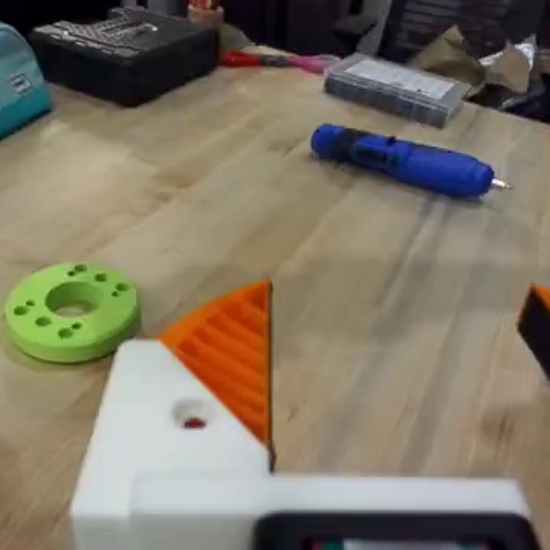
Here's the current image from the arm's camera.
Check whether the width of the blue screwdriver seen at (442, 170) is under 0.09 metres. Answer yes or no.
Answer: yes
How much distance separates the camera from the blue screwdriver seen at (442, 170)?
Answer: 0.597 metres
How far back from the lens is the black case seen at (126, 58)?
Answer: 0.673 metres
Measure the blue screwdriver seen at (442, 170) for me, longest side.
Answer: 0.234 metres
